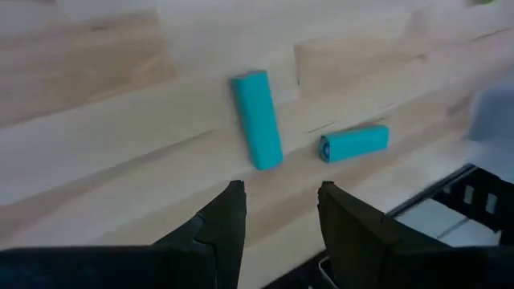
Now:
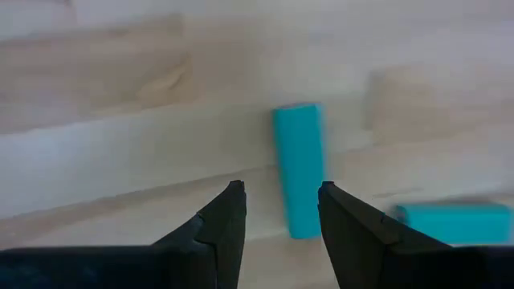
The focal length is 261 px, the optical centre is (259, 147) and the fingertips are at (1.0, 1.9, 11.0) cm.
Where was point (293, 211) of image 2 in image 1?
[257, 151]
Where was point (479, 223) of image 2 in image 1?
[370, 139]
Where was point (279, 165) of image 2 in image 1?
[243, 122]
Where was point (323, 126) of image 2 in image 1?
[268, 87]
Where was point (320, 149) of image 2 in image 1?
[270, 104]
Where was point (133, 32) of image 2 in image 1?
[117, 27]
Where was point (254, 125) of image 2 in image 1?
[218, 92]
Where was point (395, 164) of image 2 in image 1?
[317, 108]
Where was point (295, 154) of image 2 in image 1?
[254, 110]
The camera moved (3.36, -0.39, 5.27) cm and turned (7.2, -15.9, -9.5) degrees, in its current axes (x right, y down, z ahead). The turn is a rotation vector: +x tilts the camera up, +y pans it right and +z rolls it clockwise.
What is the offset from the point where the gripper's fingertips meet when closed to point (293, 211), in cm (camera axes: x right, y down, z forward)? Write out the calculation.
Same point in image 1: (257, 151)
Lens distortion: small
Without the rotation = (257, 151) rotated by (-7.2, 15.9, 9.5) degrees = (328, 191)
Shift in x = 328 − 293 = 35 px
Pixels from centre = 328 − 259 = 69 px
Depth = (focal length × move right − pixels from centre × move ahead) / shift = (261 × 3.36 − 69 × 5.27) / 35 = (876.96 − 363.63) / 35 = 513.33 / 35 = 14.7 cm
Right of the camera = (x − centre x) × depth / focal length = (293 − 259) × 14.7 / 261 = 1.9 cm
Down from the camera = (y − centre y) × depth / focal length = (211 − 147) × 14.7 / 261 = 3.6 cm
From the fingertips = (right, down, depth) − fingertips = (1.9, 3.6, 14.7) − (1.0, 1.9, 11.0) = (0.9, 1.7, 3.7) cm
If I closed now, would that point be between the fingertips? no
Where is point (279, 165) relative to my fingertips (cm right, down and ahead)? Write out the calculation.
Same point in image 1: (243, 122)
Lens distortion: small
Without the rotation = (243, 122) rotated by (-7.2, 15.9, 9.5) degrees = (318, 159)
Shift in x = 318 − 279 = 39 px
Pixels from centre = 318 − 259 = 59 px
Depth = (focal length × move right − pixels from centre × move ahead) / shift = (261 × 3.36 − 59 × 5.27) / 39 = (876.96 − 310.93) / 39 = 566.03 / 39 = 14.5 cm
Right of the camera = (x − centre x) × depth / focal length = (279 − 259) × 14.5 / 261 = 1.1 cm
Down from the camera = (y − centre y) × depth / focal length = (165 − 147) × 14.5 / 261 = 1.0 cm
From the fingertips = (right, down, depth) − fingertips = (1.1, 1.0, 14.5) − (1.0, 1.9, 11.0) = (0.1, -0.9, 3.5) cm
If I closed now, would that point be between the fingertips? no
